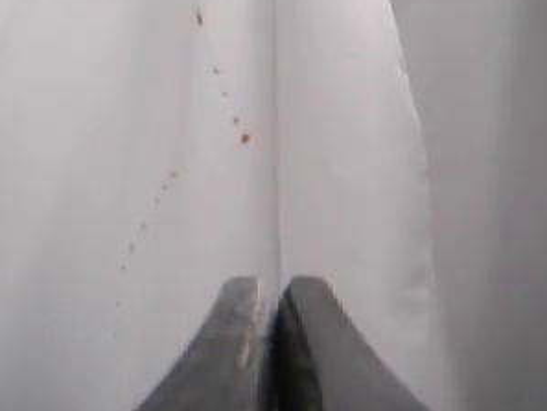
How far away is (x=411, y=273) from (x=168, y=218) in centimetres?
23.3

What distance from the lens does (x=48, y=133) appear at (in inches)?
33.05

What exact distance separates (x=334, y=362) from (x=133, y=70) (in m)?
0.76

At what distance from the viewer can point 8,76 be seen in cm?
82.7

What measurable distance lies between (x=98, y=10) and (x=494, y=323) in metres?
0.47

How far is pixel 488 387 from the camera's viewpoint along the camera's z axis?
88.7 cm

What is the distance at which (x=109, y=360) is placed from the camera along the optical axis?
35.11 inches

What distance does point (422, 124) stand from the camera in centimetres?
84.0

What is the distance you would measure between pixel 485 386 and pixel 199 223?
31.3 centimetres

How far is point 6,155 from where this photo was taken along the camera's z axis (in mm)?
844

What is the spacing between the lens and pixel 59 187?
85.2cm

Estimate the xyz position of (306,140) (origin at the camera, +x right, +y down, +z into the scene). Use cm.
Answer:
(3.0, -5.9, 82.1)

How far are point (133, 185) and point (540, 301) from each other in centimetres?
39.9

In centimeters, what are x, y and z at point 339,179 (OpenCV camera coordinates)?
(6.0, -2.3, 81.8)

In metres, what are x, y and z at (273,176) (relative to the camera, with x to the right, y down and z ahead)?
(0.000, -0.028, 0.847)

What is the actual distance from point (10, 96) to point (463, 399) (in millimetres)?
515

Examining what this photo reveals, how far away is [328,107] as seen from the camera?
80.5cm

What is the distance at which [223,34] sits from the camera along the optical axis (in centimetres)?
81.8
